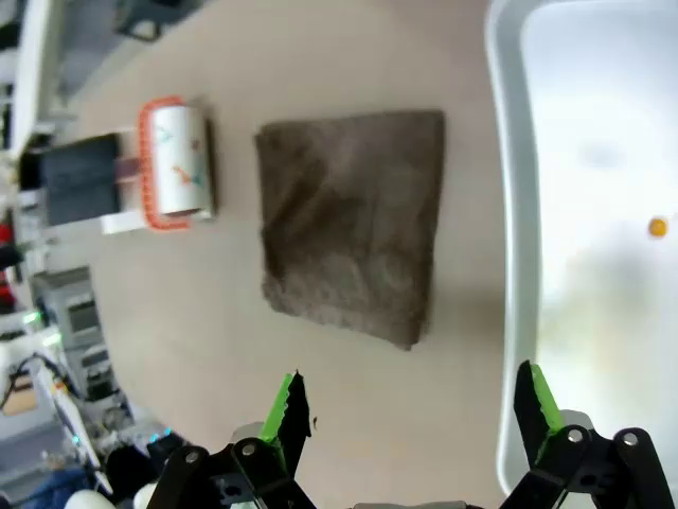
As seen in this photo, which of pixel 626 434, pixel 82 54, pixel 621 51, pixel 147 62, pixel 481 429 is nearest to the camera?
pixel 626 434

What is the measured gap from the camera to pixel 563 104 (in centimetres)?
18.2

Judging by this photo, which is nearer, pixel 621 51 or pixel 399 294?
pixel 621 51

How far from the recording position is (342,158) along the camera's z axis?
0.870ft

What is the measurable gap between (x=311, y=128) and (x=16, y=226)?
6.054ft

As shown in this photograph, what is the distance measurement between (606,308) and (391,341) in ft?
0.480

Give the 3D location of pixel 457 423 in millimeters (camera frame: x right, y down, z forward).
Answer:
(92, 117, 261)

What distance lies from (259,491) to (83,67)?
359.2 cm

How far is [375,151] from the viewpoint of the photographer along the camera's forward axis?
0.815 ft

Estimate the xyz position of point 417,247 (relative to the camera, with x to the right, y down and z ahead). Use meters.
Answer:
(0.055, -0.012, 0.245)

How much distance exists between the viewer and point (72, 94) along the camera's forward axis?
8.790 feet

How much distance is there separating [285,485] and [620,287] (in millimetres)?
207

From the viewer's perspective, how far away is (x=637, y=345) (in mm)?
176

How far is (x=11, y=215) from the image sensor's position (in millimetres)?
1370

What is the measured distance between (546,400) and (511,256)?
0.382ft

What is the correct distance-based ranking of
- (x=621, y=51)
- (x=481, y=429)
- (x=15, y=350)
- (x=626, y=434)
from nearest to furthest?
(x=626, y=434), (x=621, y=51), (x=481, y=429), (x=15, y=350)

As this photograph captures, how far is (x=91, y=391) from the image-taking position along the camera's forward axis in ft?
5.451

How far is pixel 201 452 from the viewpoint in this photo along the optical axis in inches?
3.45

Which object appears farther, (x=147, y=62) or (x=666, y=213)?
(x=147, y=62)

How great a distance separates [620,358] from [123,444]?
2368mm

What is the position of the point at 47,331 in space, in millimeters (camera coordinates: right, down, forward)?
(-1437, 328, 1553)

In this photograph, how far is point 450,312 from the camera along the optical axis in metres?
0.249

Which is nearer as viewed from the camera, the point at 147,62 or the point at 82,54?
the point at 147,62
